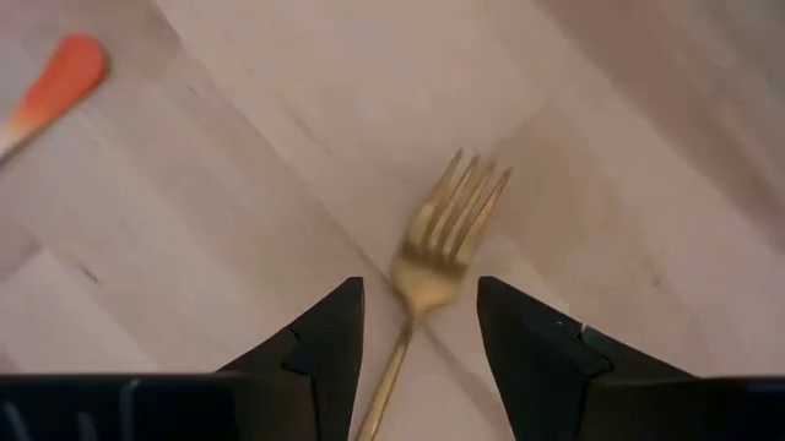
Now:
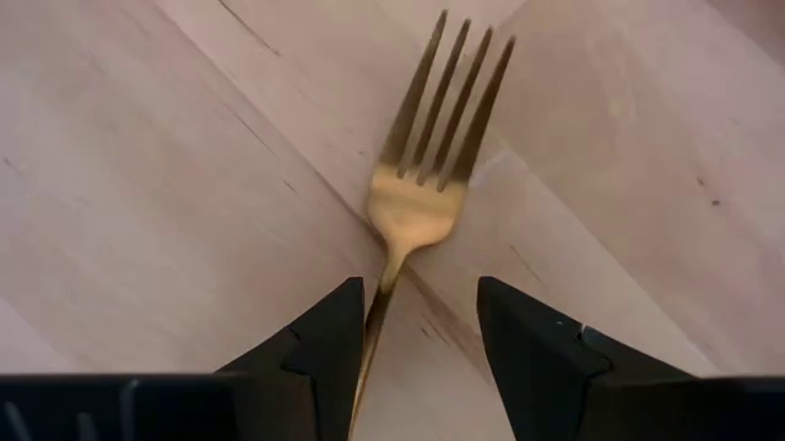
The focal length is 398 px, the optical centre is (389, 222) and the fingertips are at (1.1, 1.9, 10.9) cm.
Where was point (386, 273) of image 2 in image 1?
[405, 325]
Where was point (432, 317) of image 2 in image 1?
[442, 362]
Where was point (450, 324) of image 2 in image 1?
[454, 368]
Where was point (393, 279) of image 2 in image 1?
[410, 329]
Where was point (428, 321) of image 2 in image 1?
[439, 365]
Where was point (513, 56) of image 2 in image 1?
[511, 179]
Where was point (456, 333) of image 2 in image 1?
[462, 377]
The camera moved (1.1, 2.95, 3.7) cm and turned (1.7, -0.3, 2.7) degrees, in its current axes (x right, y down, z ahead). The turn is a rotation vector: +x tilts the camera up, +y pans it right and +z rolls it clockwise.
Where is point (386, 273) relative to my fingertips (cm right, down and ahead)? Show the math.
Match in image 1: (405, 325)
Lens distortion: small
With the camera's turn undone = (405, 325) rotated by (-1.7, 0.3, -2.7) degrees = (412, 337)
Parallax in y = 337 − 273 = 64 px
Pixels from centre = 337 − 222 = 115 px
Depth = (focal length × move down − pixels from centre × move ahead) ÷ parallax = (398 × 2.95 − 115 × 3.7) ÷ 64 = (1174.1 − 425.5) ÷ 64 = 748.6 ÷ 64 = 11.7 cm
Right of the camera = (x − centre x) × depth ÷ focal length = (386 − 389) × 11.7 ÷ 398 = -0.1 cm
Down from the camera = (y − centre y) × depth ÷ focal length = (273 − 222) × 11.7 ÷ 398 = 1.5 cm
From the fingertips = (right, down, depth) − fingertips = (-0.1, 1.5, 11.7) − (1.1, 1.9, 10.9) = (-1.2, -0.4, 0.8) cm
Would closing now pinch that exact spot? maybe
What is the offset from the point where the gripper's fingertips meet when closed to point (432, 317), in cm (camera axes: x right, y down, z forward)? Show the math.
Match in image 1: (442, 362)
Lens distortion: small
With the camera's turn undone = (442, 362) rotated by (-1.7, 0.3, -2.7) degrees = (452, 373)
Parallax in y = 373 − 317 = 56 px
Pixels from centre = 373 − 222 = 151 px
Depth = (focal length × move down − pixels from centre × move ahead) ÷ parallax = (398 × 2.95 − 151 × 3.7) ÷ 56 = (1174.1 − 558.7) ÷ 56 = 615.4 ÷ 56 = 11.0 cm
Right of the camera = (x − centre x) × depth ÷ focal length = (432 − 389) × 11.0 ÷ 398 = 1.2 cm
Down from the camera = (y − centre y) × depth ÷ focal length = (317 − 222) × 11.0 ÷ 398 = 2.6 cm
From the fingertips = (right, down, depth) − fingertips = (1.2, 2.6, 11.0) − (1.1, 1.9, 10.9) = (0.1, 0.7, 0.1) cm
Would closing now pinch that exact spot? yes
